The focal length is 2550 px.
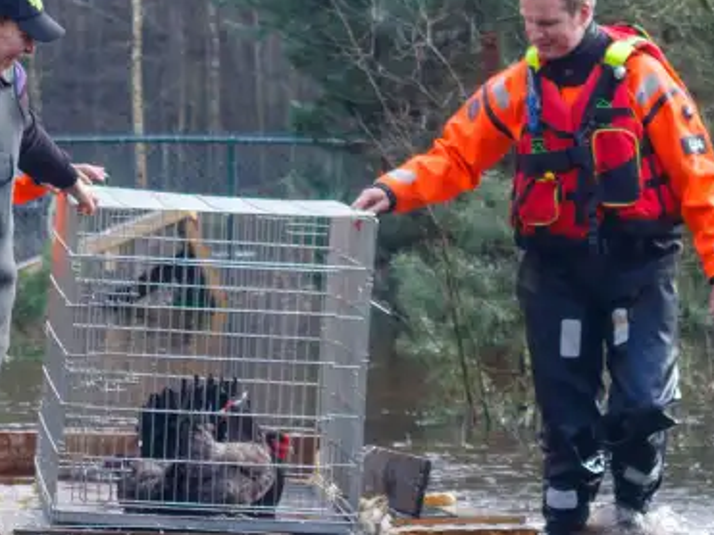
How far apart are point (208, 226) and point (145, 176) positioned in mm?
18093

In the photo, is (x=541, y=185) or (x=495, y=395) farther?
(x=495, y=395)

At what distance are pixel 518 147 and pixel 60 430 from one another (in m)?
1.84

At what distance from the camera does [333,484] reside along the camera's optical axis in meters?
8.92

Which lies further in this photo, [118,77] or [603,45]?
[118,77]

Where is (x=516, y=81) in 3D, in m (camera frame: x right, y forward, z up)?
(0.55, 8.76, 0.64)

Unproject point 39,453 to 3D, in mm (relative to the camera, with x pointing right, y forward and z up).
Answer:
(-1123, 8980, -657)

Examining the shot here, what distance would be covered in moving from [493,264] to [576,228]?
20.4ft

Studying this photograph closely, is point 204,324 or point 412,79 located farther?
point 412,79

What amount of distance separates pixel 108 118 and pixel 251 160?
425 inches

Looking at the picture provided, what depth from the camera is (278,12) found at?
69.4 ft

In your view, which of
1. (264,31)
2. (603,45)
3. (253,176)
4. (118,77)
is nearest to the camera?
(603,45)

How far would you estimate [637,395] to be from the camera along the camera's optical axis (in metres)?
8.56

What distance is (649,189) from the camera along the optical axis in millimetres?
8512

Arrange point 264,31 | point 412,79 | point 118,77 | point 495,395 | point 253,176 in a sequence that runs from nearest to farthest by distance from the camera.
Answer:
point 495,395, point 412,79, point 264,31, point 253,176, point 118,77

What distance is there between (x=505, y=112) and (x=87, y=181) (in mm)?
1462

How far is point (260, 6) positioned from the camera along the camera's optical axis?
21.4m

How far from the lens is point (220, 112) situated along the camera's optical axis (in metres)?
37.2

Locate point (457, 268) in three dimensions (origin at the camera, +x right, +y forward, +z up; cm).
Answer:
(56, 1434, 0)

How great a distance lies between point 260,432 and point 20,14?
1936mm

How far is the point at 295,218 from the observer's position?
27.3 ft

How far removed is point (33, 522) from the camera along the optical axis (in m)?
8.80

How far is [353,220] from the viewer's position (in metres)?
8.42
